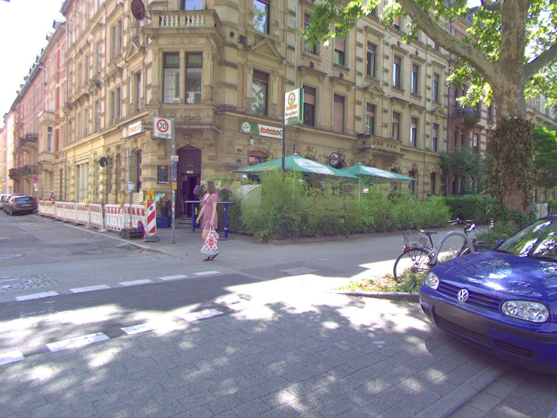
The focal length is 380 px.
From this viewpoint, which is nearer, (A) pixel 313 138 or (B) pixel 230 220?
(B) pixel 230 220

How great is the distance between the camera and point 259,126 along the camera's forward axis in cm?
1781

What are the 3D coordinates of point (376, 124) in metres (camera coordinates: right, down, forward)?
(6.40, -5.28, 24.47)

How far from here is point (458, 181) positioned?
3193 centimetres

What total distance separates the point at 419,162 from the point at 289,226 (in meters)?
19.4

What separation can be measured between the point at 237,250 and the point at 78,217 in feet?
40.1

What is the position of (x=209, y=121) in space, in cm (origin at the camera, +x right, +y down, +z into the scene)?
(-286, -353, 1579)

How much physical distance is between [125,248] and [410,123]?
22150 millimetres

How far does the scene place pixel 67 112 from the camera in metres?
30.6

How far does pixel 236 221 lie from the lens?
1336 cm

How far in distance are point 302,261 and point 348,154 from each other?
1512 centimetres

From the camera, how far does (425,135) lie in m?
28.4

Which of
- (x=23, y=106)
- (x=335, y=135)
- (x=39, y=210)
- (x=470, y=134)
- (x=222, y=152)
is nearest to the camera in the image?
(x=222, y=152)

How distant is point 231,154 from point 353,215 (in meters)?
6.57

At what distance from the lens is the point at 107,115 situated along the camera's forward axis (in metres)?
22.7

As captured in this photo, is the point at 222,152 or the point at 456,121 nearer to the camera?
the point at 222,152

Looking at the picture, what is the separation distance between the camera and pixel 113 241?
12.7m

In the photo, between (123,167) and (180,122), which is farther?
(123,167)

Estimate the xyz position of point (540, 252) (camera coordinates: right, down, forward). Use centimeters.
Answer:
(286, 46, 412)

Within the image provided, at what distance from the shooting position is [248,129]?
57.2 feet

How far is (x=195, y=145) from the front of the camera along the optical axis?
1711 cm

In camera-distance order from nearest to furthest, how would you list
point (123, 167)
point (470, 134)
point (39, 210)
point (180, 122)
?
point (180, 122), point (123, 167), point (39, 210), point (470, 134)

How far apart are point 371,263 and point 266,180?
4.80 m
